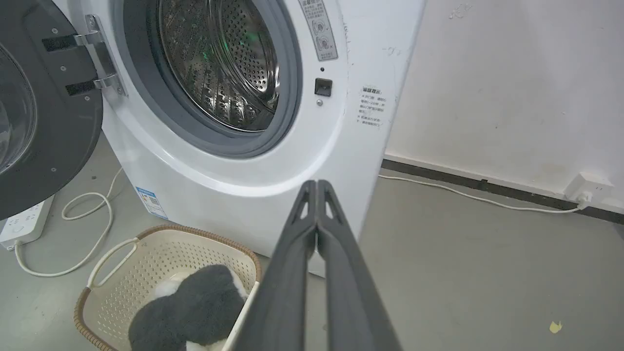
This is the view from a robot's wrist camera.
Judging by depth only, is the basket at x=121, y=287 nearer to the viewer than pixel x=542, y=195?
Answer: Yes.
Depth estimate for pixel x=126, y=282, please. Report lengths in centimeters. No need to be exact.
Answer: 49 centimeters.
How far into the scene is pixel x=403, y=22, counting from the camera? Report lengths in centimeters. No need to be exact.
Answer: I'd say 23 centimeters.
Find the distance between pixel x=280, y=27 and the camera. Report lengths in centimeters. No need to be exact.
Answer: 29 centimeters from the camera.
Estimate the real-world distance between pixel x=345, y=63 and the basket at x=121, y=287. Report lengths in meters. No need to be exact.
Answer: They're about 0.60 meters apart.
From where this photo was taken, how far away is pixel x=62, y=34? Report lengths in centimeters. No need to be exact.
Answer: About 36 centimeters from the camera.
